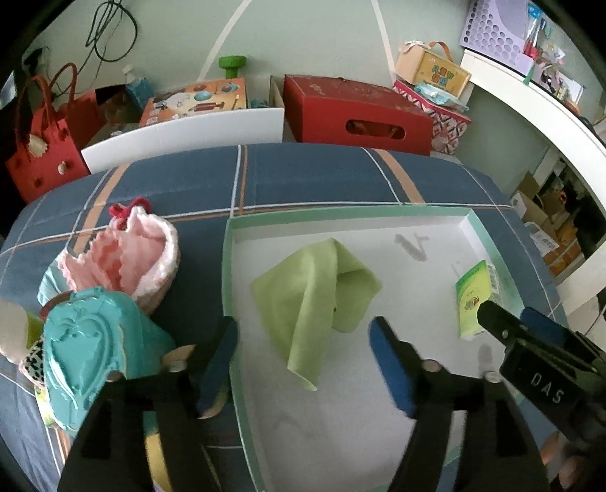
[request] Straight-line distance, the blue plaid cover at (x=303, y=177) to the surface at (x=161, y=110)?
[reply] ~365 mm
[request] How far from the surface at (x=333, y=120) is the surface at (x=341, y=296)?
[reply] ~371 mm
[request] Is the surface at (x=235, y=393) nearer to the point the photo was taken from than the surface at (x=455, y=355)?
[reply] yes
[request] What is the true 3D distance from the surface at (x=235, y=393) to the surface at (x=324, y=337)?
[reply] ~65 mm
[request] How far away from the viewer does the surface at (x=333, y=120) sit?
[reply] ~394 mm
